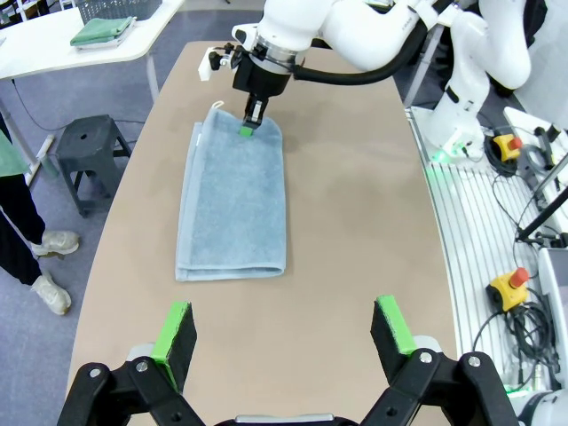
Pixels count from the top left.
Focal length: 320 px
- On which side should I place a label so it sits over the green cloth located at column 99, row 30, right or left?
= left
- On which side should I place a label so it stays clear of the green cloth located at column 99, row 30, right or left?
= right
